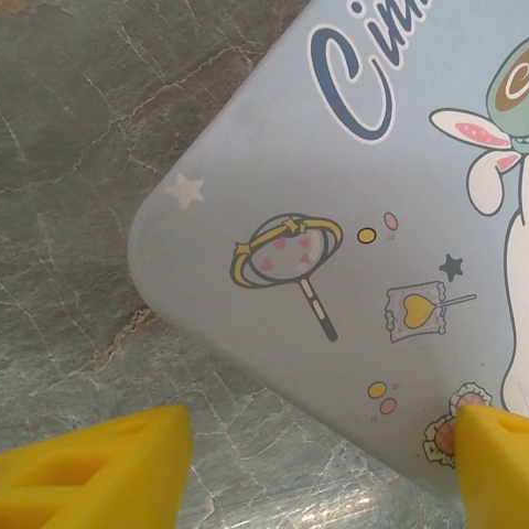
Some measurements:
Required end-effector translation to the printed lid at x=331, y=254?
Options: right: 0.00 metres; down: 0.04 metres; forward: 0.01 metres | right: 0.00 metres; up: 0.04 metres; forward: 0.01 metres
Answer: right: 0.00 metres; up: 0.04 metres; forward: 0.01 metres
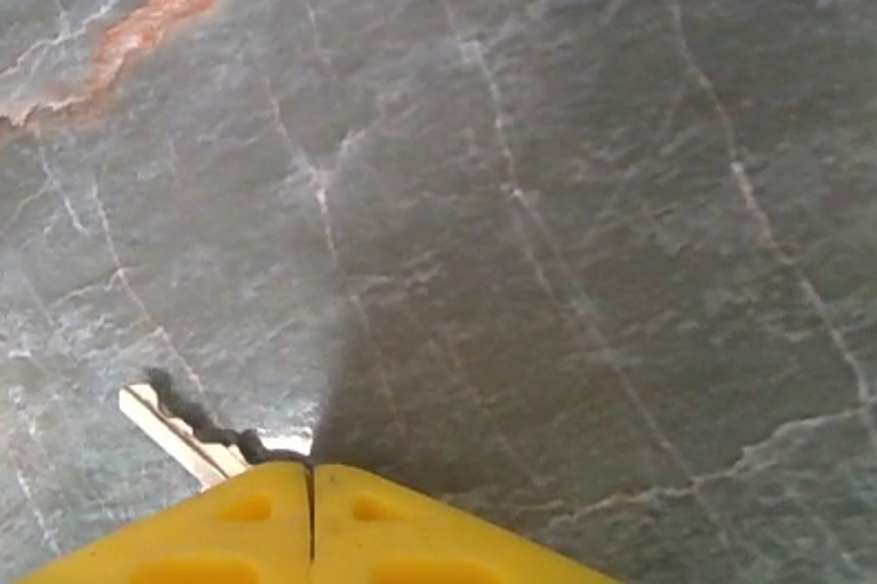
Required end-effector translation to the key at x=173, y=430? A rough figure will do.
Answer: Left: 0.02 metres; up: 0.00 metres; forward: 0.01 metres
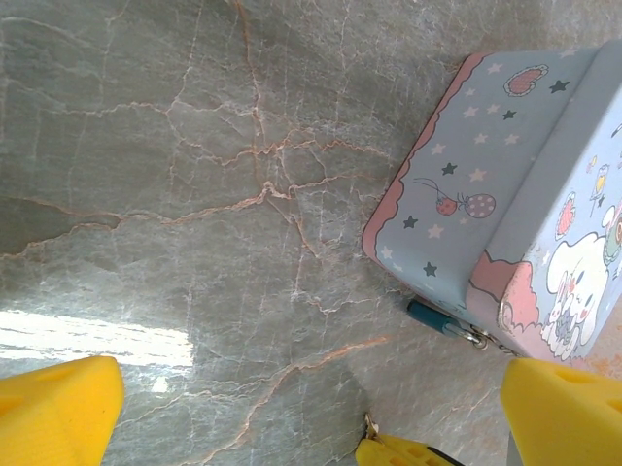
Required end-effector translation to the cartoon tin at x=486, y=185?
Options: right: 0.07 metres; down: 0.02 metres; forward: 0.08 metres | right: 0.07 metres; up: 0.02 metres; forward: 0.08 metres | left: 0.07 metres; down: 0.02 metres; forward: 0.08 metres | left: 0.07 metres; up: 0.02 metres; forward: 0.08 metres
Answer: right: 0.07 metres; up: 0.02 metres; forward: 0.08 metres
